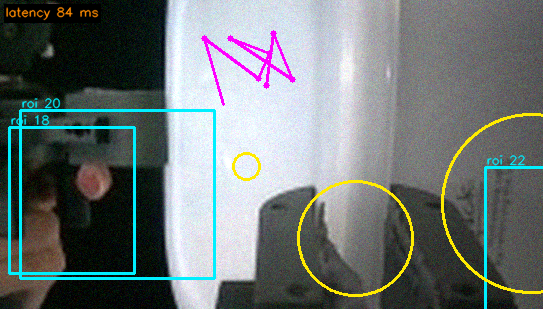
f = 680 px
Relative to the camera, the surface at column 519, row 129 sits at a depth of 14.1 centimeters.
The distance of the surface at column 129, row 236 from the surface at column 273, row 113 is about 110.8 centimeters.
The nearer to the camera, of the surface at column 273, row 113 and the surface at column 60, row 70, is the surface at column 273, row 113.
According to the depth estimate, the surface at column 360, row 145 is 10.3 centimeters from the camera.
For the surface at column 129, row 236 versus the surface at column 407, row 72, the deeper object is the surface at column 129, row 236.
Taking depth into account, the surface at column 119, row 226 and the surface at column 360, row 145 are 114.4 centimeters apart.
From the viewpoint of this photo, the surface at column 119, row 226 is 120.5 centimeters away.
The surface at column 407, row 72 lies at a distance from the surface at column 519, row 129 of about 3.8 centimeters.
